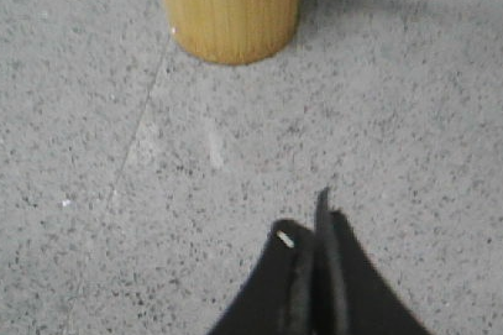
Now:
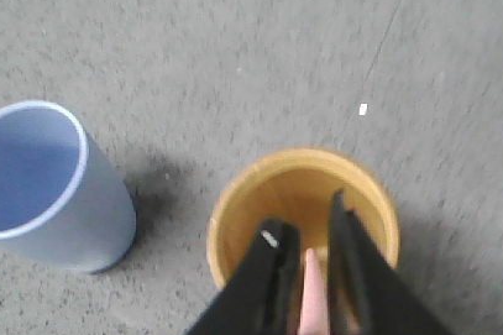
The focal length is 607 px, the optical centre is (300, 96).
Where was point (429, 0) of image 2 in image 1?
out of view
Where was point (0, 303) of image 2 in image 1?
out of view
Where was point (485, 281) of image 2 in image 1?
out of view
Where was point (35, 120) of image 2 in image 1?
out of view
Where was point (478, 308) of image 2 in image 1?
out of view
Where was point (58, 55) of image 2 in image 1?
out of view
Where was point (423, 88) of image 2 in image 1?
out of view
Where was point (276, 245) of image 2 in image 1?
on the gripper
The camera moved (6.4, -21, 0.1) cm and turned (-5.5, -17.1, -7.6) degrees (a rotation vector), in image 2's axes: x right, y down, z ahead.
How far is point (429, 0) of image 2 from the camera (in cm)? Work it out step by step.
Match in image 1: out of view, so can't triangulate
Depth by eye ≈ 48.3 cm
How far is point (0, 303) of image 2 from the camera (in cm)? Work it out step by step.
Match in image 1: out of view, so can't triangulate
Depth by eye ≈ 39.8 cm
